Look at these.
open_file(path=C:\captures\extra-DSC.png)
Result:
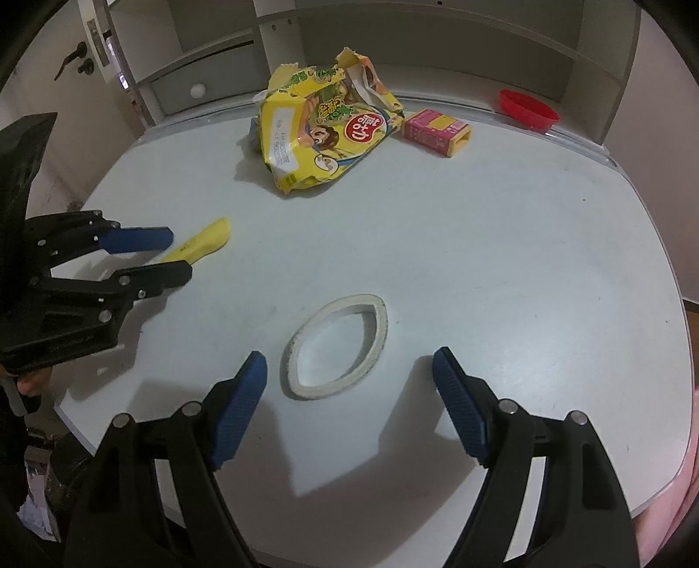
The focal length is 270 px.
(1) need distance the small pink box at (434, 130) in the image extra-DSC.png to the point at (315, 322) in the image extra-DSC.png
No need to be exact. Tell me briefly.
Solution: I get 176 mm.
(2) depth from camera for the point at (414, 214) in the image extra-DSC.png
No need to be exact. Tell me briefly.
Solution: 165 mm, roughly.
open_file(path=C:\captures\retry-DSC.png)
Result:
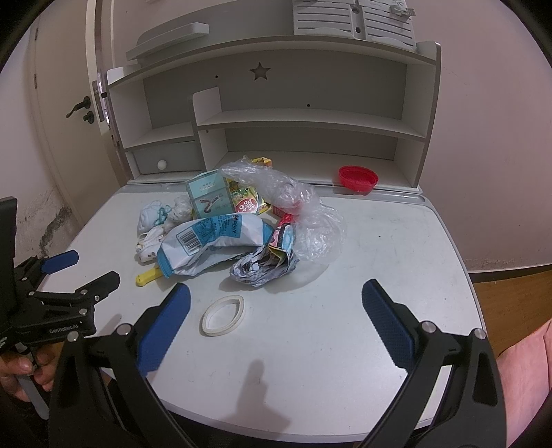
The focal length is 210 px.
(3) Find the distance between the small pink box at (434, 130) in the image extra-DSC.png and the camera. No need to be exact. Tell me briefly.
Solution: Its depth is about 185 mm.
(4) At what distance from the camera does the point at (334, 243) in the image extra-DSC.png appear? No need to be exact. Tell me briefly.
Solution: Approximately 158 mm.
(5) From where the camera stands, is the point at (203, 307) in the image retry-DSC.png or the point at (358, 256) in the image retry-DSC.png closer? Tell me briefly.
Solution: The point at (203, 307) in the image retry-DSC.png is closest.
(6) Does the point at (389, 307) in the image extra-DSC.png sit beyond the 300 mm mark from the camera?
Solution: no
